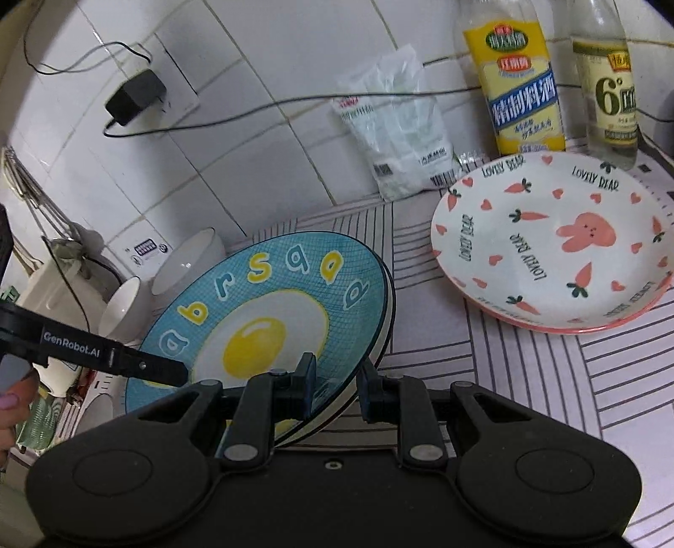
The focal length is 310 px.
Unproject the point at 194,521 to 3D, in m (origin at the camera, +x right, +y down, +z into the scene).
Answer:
(-0.023, 0.037, 0.037)

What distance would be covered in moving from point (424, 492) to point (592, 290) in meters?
0.191

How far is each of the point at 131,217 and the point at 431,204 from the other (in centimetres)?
47.4

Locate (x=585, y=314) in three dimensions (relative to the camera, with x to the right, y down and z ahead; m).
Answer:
(0.155, 0.013, 0.145)

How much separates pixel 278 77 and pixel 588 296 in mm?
349

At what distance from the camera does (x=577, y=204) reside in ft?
0.640

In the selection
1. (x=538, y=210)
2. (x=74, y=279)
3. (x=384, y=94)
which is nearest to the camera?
(x=538, y=210)

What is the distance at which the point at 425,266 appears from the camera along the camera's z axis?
0.247 meters

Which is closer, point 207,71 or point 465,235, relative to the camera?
point 465,235

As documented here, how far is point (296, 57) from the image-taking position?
0.259m

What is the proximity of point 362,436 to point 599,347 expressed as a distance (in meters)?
0.156

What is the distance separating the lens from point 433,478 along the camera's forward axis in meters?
0.050

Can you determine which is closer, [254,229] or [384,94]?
[384,94]

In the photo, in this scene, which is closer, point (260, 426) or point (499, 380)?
point (260, 426)

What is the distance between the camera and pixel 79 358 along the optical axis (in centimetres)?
12.3

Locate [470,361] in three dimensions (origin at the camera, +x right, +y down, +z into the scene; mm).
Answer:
(84, 41, 175)

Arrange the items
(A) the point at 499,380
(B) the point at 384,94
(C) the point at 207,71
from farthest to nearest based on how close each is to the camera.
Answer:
(C) the point at 207,71 > (B) the point at 384,94 > (A) the point at 499,380

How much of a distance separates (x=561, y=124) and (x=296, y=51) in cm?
27.0

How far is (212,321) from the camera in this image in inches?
9.18

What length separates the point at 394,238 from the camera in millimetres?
288

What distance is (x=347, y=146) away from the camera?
0.333m

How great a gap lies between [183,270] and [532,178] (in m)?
0.436

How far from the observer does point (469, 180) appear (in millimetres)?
245
